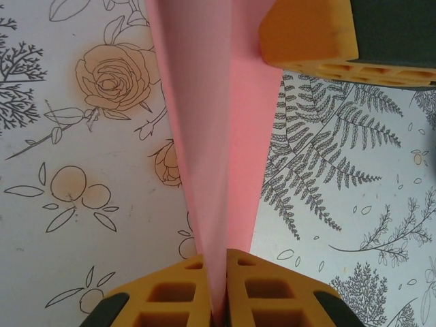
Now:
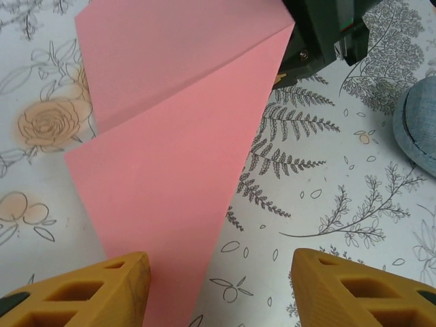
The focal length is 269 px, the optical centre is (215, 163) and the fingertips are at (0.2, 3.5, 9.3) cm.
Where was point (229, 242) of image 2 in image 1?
[286, 250]
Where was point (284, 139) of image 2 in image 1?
[352, 146]
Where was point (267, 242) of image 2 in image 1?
[317, 254]
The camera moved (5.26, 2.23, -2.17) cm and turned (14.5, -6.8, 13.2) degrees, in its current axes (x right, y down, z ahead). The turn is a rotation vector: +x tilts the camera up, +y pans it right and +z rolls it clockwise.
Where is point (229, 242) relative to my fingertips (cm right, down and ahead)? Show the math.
In image 1: (286, 250)
Lens distortion: small
Corrected for the turn = (286, 250) rotated by (-14.5, 6.8, -13.2) degrees = (362, 313)
Parallax in x = 362 - 229 = 133 px
Pixels from centre = 362 - 215 = 147 px
Depth = (focal length · move right - pixels from centre · move ahead) / parallax = (269 · 5.26 - 147 · (-2.17)) / 133 = (1414.94 - (-318.99)) / 133 = 1733.93 / 133 = 13.0 cm
Right of the camera = (x - centre x) · depth / focal length = (229 - 215) · 13.0 / 269 = 0.7 cm
Down from the camera = (y - centre y) · depth / focal length = (242 - 163) · 13.0 / 269 = 3.8 cm
Offset = (right, down, depth) - fingertips = (0.7, 3.8, 13.0) - (0.2, 3.5, 9.3) = (0.5, 0.3, 3.7) cm
Between the fingers? no
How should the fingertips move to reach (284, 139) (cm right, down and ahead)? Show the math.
In image 1: (352, 146)
Lens distortion: small
Corrected for the turn = (352, 146) rotated by (-14.5, 6.8, -13.2) degrees = (395, 178)
Parallax in x = 395 - 284 = 111 px
Pixels from centre = 395 - 215 = 180 px
Depth = (focal length · move right - pixels from centre · move ahead) / parallax = (269 · 5.26 - 180 · (-2.17)) / 111 = (1414.94 - (-390.6)) / 111 = 1805.54 / 111 = 16.3 cm
Right of the camera = (x - centre x) · depth / focal length = (284 - 215) · 16.3 / 269 = 4.2 cm
Down from the camera = (y - centre y) · depth / focal length = (139 - 163) · 16.3 / 269 = -1.5 cm
Offset = (right, down, depth) - fingertips = (4.2, -1.5, 16.3) - (0.2, 3.5, 9.3) = (4.0, -5.0, 7.0) cm
Between the fingers? no
